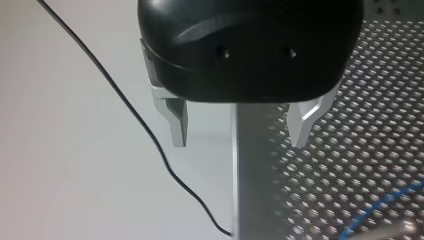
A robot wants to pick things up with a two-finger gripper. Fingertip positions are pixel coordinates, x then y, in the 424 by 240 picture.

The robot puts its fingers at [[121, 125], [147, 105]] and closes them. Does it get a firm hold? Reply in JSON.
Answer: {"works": true}

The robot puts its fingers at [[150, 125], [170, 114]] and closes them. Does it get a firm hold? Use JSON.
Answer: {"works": false, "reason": "finger_hits_object"}

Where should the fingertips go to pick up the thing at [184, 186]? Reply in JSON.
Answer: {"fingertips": [[132, 130], [151, 117]]}

